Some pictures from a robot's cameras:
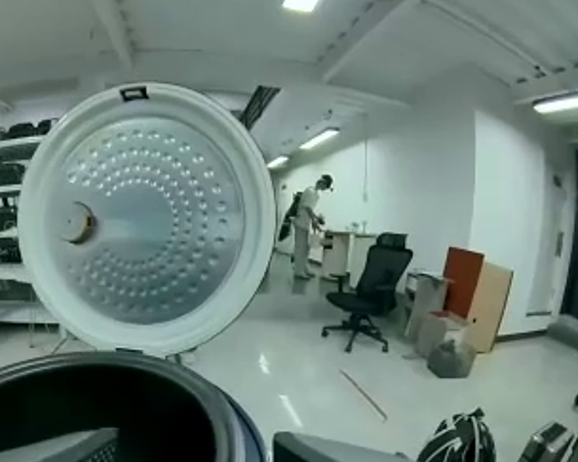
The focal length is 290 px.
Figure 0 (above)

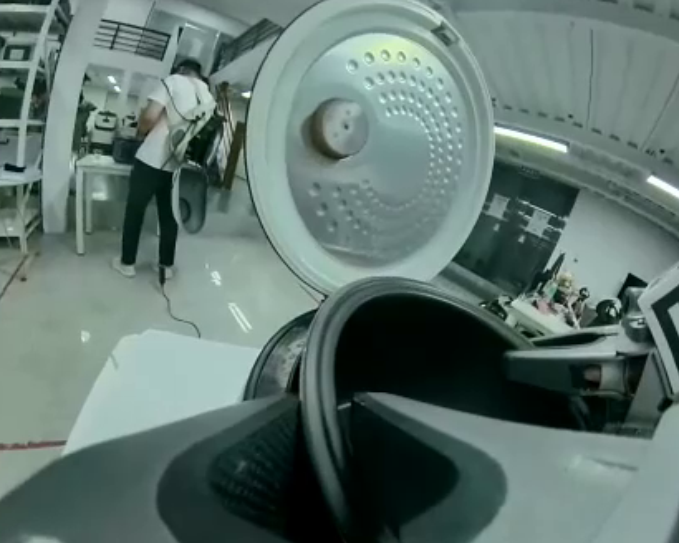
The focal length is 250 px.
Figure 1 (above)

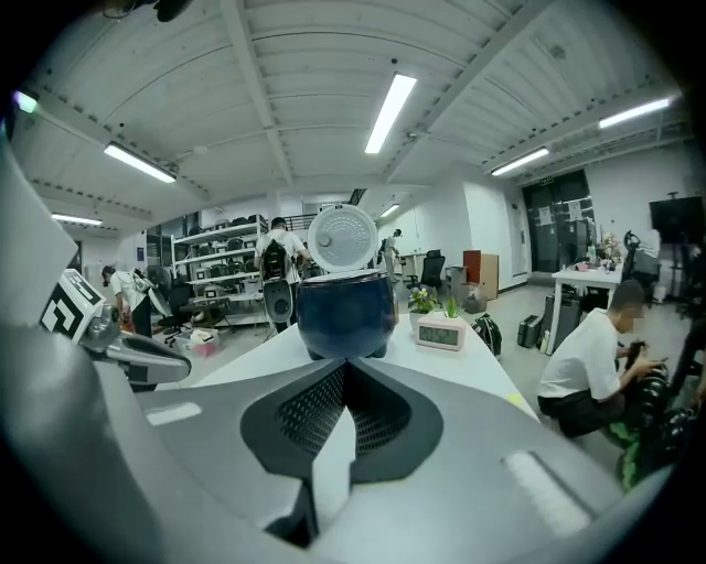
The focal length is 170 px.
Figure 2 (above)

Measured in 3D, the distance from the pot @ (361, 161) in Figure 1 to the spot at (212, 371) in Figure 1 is 0.36 m.
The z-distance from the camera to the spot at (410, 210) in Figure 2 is 4.56 m.
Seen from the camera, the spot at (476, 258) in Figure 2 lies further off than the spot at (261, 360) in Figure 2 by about 2.22 m.
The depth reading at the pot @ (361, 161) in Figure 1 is 0.19 m.
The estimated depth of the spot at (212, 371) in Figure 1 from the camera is 0.35 m.
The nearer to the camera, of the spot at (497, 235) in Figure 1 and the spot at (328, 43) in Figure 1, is the spot at (328, 43) in Figure 1.
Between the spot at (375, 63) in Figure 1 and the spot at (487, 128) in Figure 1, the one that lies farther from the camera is the spot at (487, 128) in Figure 1.
